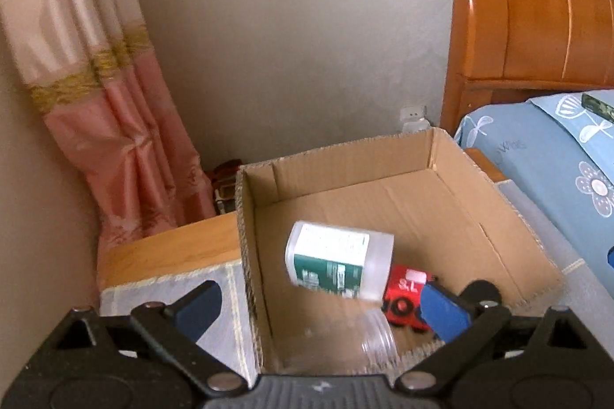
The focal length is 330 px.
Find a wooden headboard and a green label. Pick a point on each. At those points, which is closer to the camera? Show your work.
Wooden headboard: pixel (559, 5), depth ~ 58.5 cm
Green label: pixel (314, 272), depth ~ 26.2 cm
Compare the depths: 26.2 < 58.5
Answer: green label
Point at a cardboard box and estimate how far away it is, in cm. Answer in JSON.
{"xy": [417, 188], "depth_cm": 40.3}
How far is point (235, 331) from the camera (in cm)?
29.3
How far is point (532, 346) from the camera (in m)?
0.064
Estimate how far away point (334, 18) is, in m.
0.728
